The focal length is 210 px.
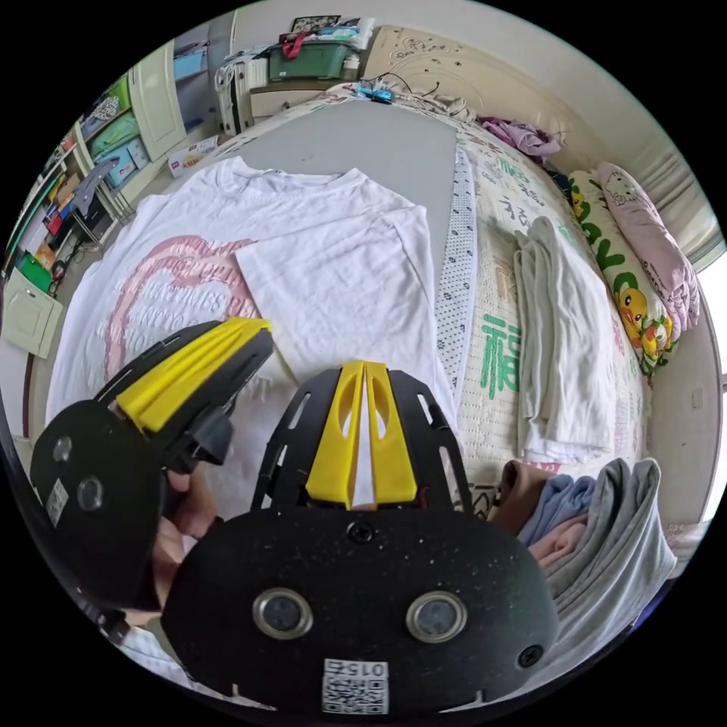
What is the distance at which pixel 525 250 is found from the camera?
1.035 ft

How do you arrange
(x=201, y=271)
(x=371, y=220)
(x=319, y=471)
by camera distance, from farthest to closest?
(x=371, y=220) → (x=201, y=271) → (x=319, y=471)

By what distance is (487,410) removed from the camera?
261 mm

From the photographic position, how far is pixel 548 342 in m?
0.271

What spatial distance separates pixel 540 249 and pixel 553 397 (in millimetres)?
290

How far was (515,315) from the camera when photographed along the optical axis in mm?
307

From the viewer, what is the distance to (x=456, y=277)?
294mm

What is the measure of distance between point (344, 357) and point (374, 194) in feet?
0.985

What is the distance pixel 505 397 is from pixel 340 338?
24.6cm

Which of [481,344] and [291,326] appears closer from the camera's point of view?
[291,326]

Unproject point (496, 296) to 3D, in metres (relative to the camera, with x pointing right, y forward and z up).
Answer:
(0.218, 0.306, 0.120)

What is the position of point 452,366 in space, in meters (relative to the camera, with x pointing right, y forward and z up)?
(0.110, 0.259, 0.002)

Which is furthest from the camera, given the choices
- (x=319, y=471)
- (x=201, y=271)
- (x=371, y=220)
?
(x=371, y=220)

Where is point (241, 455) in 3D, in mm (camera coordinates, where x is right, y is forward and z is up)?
(-120, 176, -84)

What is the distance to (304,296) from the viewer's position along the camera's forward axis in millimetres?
235

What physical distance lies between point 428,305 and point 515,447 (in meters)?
0.241

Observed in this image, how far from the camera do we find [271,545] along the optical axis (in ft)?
0.128

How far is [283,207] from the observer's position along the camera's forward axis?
264mm

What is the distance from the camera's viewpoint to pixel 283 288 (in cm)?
23.2

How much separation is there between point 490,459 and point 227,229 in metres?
0.499

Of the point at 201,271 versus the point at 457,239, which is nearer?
the point at 201,271

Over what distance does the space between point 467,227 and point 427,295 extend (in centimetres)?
22.3
